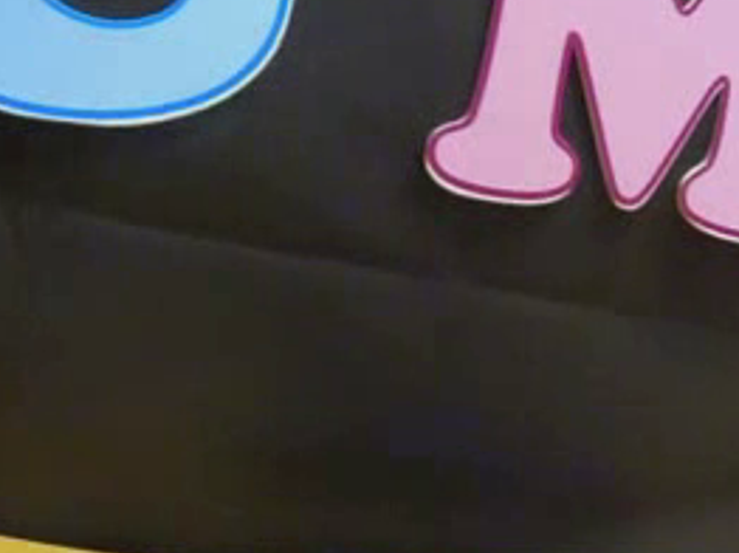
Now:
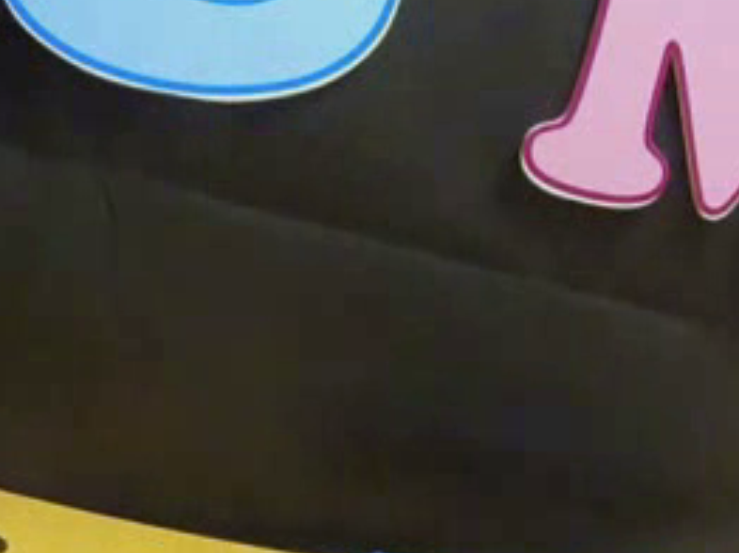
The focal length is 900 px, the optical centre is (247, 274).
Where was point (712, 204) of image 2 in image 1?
[627, 194]
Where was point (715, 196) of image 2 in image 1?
[629, 185]
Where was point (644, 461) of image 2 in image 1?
[581, 456]
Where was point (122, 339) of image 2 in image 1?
[43, 367]
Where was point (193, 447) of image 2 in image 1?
[123, 469]
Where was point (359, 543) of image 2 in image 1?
out of view
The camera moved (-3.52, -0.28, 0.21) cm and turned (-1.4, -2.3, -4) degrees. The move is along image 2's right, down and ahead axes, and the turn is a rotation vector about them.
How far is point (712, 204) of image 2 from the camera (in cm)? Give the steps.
Same point in image 1: (627, 194)
Lens distortion: too large to triangulate
Estimated depth ≈ 59.4 cm
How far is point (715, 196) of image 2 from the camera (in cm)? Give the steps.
Same point in image 1: (629, 185)
Lens distortion: too large to triangulate
Estimated depth ≈ 59.3 cm
